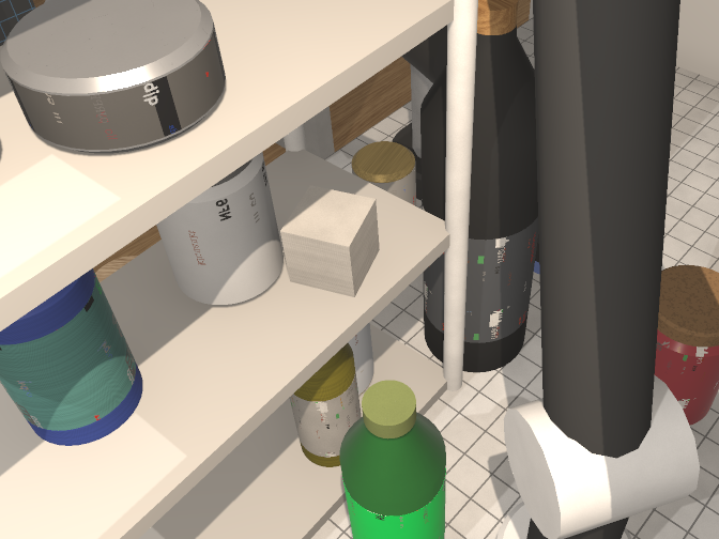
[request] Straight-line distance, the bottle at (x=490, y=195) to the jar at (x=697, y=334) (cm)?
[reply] About 17.1 cm, straight-line.
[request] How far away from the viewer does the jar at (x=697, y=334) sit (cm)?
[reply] The jar at (x=697, y=334) sits about 51.8 cm away.
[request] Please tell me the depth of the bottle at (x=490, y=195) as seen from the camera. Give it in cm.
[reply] It's about 50.9 cm away.
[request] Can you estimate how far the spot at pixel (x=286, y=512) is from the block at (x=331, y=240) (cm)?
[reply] Roughly 22.4 cm.
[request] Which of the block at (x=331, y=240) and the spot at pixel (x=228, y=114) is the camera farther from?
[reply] The block at (x=331, y=240), I'd say.
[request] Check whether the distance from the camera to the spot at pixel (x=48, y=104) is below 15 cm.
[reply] no
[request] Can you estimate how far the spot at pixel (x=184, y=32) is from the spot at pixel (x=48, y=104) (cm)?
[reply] roughly 5.9 cm
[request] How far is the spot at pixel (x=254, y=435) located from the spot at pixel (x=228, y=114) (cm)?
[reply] Somewhere around 33.8 cm.
